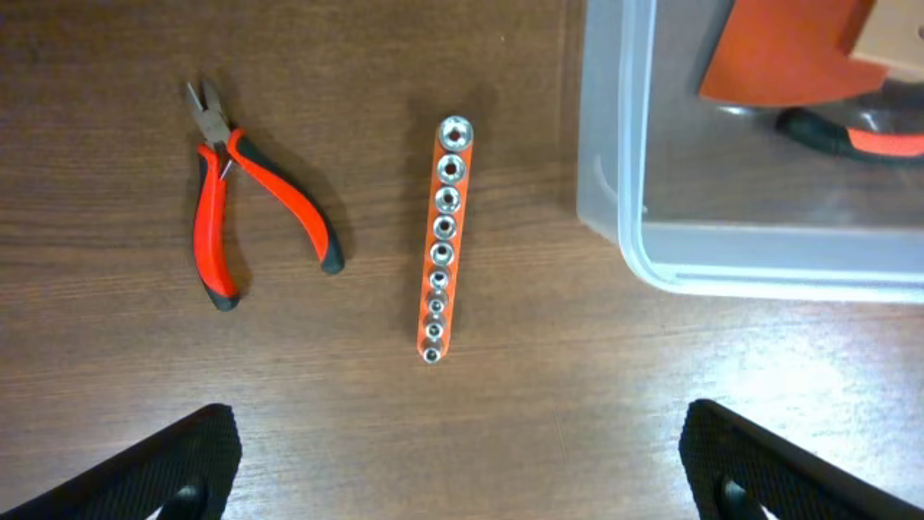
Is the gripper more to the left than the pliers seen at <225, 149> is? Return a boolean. false
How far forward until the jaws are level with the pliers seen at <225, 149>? 157 mm
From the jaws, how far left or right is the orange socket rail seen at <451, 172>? 6 mm to the left
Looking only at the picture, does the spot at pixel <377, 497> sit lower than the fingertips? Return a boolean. true
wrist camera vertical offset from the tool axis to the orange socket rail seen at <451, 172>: 11 mm up
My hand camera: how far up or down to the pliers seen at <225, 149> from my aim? 21 mm up
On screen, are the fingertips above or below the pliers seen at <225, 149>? below
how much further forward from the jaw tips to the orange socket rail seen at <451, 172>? 151 mm
